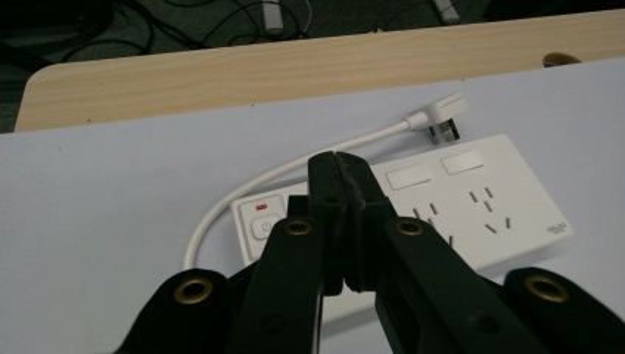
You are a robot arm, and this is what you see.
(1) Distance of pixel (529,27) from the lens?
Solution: ~0.370 meters
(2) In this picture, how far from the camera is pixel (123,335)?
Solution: ~0.187 meters
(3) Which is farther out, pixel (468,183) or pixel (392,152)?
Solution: Pixel (392,152)
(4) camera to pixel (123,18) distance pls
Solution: ~1.286 meters
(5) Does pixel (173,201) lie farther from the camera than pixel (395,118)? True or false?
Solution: False
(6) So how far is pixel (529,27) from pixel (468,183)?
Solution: ~0.276 meters
